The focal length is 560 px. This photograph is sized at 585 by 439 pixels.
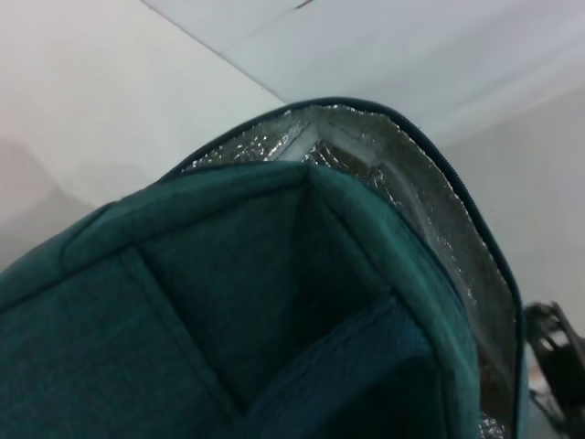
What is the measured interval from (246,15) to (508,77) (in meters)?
0.710

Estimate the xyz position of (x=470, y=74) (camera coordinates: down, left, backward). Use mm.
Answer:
(-262, -325, -994)

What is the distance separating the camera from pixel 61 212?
27.7cm

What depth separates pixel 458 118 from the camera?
124.8 centimetres

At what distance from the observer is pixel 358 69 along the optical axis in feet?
2.615

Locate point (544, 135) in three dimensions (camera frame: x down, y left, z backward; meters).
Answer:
(-0.222, -0.660, -1.440)

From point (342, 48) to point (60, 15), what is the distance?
0.430 meters

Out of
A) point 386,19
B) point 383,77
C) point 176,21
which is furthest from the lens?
point 383,77

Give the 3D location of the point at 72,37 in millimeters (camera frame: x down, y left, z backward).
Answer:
(-119, 137, -360)

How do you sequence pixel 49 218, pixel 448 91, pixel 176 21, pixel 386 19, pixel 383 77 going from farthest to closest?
pixel 448 91, pixel 383 77, pixel 386 19, pixel 176 21, pixel 49 218

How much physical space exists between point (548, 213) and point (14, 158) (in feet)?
4.788

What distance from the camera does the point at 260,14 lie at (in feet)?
1.896

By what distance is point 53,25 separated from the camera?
1.131 ft

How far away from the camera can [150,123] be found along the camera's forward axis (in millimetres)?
407

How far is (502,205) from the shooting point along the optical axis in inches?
58.57

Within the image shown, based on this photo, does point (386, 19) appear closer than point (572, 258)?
Yes

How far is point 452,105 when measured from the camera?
44.73 inches

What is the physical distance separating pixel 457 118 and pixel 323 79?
1.846 feet

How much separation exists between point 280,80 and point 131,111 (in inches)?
15.20

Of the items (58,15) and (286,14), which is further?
(286,14)

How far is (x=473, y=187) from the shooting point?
1490 millimetres

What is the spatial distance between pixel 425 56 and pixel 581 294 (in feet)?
3.231
